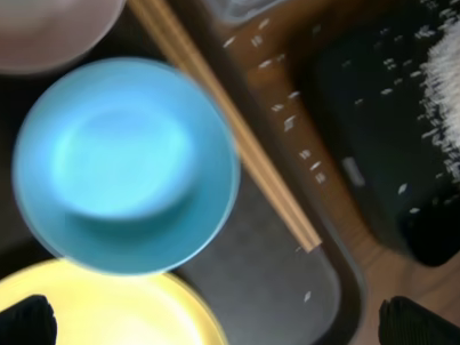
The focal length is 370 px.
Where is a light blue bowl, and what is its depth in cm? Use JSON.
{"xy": [126, 162], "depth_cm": 24.6}
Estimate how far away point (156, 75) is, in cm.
21.7
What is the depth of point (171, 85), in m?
0.221
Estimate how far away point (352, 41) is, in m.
0.301
